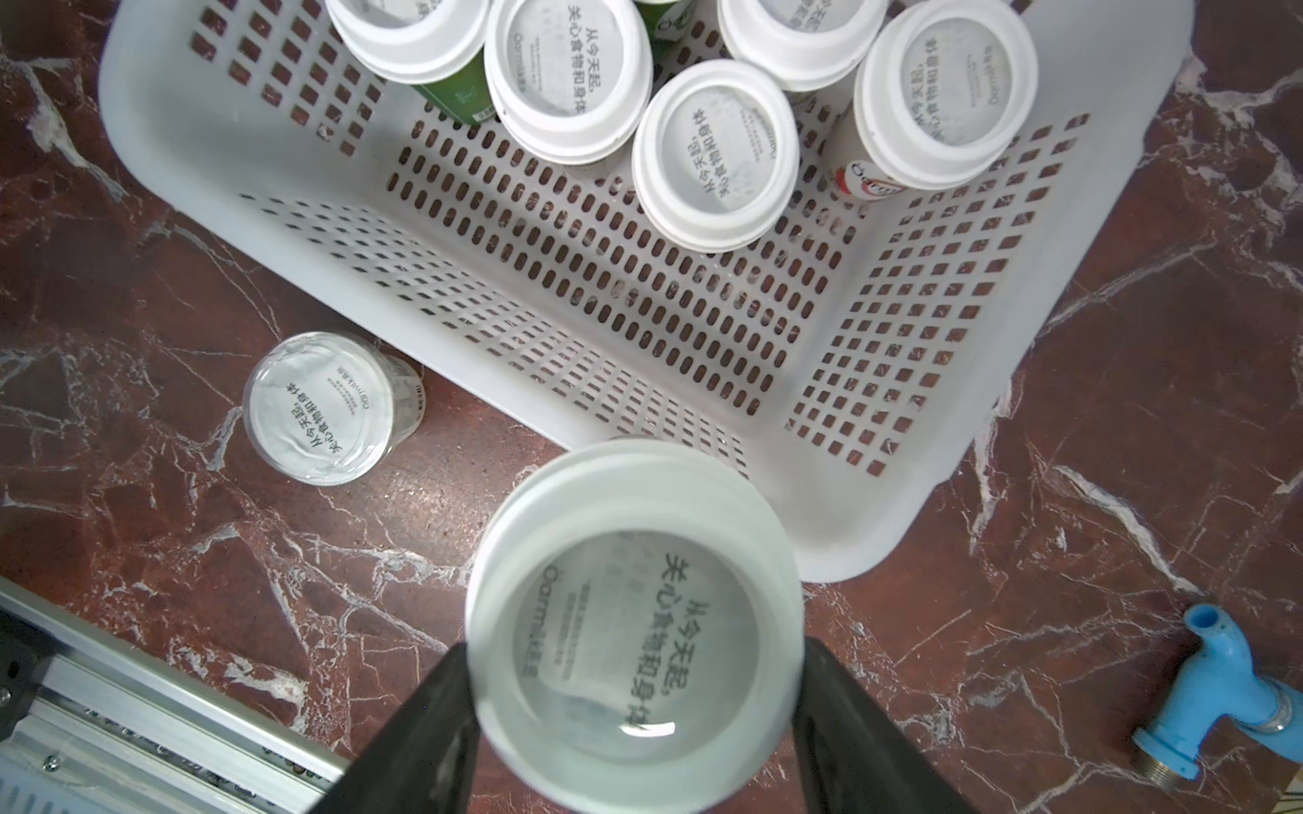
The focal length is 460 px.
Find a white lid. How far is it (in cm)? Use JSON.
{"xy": [635, 592], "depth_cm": 8.7}
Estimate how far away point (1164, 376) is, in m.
0.288
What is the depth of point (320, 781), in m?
0.300
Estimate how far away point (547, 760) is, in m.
0.089
